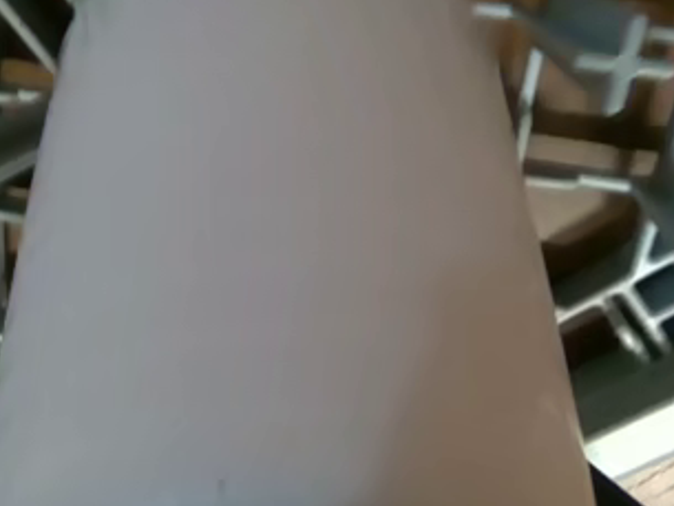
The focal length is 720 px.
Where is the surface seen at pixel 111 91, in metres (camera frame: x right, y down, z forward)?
(-0.026, -0.019, 0.082)

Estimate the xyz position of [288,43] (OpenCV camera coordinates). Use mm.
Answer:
(-6, -24, 81)

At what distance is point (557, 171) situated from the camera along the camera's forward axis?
19.1 centimetres

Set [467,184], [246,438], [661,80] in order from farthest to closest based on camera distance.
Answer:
1. [661,80]
2. [467,184]
3. [246,438]

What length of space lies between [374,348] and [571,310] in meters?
0.14

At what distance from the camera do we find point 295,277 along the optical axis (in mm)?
68

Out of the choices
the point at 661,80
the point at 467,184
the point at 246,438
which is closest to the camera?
the point at 246,438

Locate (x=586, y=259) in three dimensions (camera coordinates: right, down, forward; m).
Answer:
(0.069, 0.002, 0.204)

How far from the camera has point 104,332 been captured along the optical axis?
0.07m

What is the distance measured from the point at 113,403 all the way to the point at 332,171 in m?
0.03

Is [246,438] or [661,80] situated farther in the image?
[661,80]

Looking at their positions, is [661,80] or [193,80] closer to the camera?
[193,80]

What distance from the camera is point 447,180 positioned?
0.08 m

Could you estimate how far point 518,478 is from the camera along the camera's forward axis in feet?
0.23

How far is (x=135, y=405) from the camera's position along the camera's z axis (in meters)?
0.06

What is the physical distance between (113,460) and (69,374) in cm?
1.1

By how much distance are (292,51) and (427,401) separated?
4.1 centimetres

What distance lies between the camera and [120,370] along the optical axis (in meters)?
0.07

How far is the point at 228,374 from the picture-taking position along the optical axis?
2.50 inches

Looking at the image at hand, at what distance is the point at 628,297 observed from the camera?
0.20 m

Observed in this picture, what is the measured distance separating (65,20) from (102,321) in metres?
0.15
